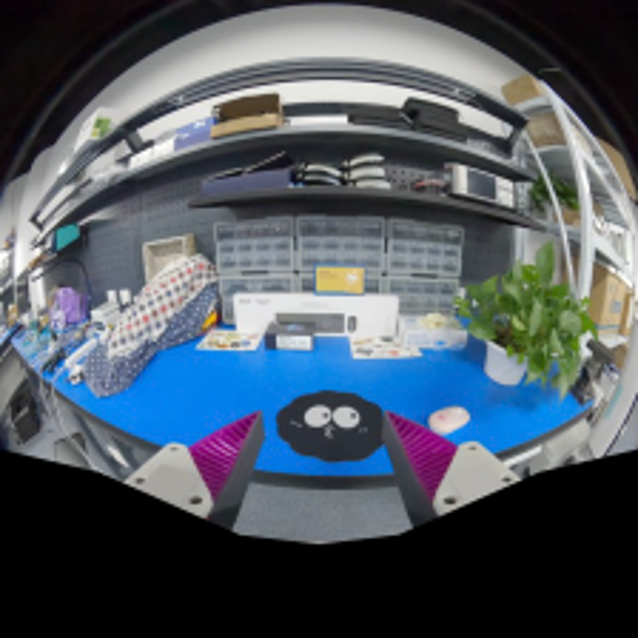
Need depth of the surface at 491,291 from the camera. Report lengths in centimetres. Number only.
52.0

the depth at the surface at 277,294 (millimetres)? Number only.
784

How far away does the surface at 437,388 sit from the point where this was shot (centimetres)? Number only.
53.9

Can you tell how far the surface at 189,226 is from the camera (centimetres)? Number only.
94.2

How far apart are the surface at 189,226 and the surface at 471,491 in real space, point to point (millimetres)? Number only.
1182

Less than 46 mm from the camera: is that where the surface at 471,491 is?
no

